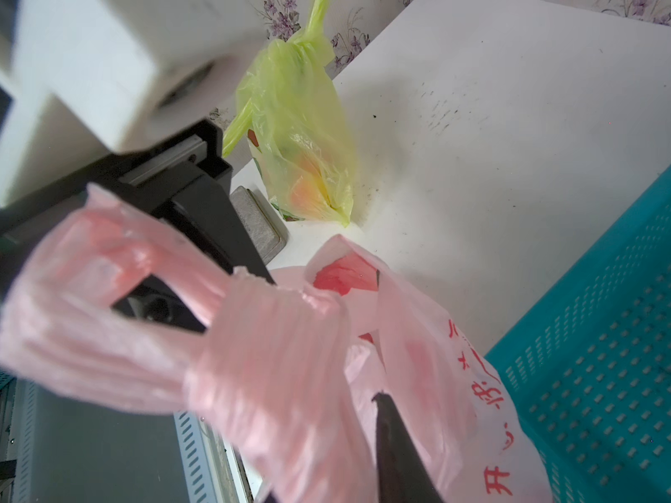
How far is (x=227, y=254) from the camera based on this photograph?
0.103 metres

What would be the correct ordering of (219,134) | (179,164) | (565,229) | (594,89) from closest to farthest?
(179,164)
(219,134)
(565,229)
(594,89)

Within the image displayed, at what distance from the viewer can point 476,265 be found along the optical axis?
1.099 feet

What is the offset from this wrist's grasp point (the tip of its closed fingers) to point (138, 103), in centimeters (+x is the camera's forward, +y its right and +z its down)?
(-5.0, -3.6, -7.2)

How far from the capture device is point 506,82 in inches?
16.20

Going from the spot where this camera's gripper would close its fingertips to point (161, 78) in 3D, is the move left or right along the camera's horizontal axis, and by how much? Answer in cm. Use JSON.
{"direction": "left", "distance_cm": 3.1}

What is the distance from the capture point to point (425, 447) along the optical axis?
0.353ft

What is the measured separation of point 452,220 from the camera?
0.369m

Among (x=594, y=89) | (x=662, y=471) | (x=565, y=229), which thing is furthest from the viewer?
(x=594, y=89)

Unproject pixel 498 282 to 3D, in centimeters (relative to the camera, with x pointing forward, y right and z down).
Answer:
(31.8, 18.9, 3.4)

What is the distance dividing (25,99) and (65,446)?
725mm

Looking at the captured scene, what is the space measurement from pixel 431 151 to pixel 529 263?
205mm

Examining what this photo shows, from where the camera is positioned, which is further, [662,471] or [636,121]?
[636,121]

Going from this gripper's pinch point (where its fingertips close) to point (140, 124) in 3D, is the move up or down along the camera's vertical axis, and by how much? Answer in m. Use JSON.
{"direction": "up", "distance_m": 0.071}

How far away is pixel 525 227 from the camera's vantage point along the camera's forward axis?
1.073 ft

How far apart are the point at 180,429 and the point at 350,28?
78.6 centimetres

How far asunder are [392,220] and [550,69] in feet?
0.992

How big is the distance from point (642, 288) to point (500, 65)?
1.153ft

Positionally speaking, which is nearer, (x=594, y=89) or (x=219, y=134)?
(x=219, y=134)

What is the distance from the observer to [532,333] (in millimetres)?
201

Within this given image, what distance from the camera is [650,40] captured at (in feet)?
1.131

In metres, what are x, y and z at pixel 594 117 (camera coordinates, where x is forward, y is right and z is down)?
(0.339, 0.326, -0.158)

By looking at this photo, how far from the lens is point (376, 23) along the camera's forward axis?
649 millimetres

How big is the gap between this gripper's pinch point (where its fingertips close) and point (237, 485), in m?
0.373

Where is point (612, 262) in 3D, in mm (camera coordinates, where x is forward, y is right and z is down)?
(205, 212, 8)

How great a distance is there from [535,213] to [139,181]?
1.257 ft

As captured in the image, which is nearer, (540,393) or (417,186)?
(540,393)
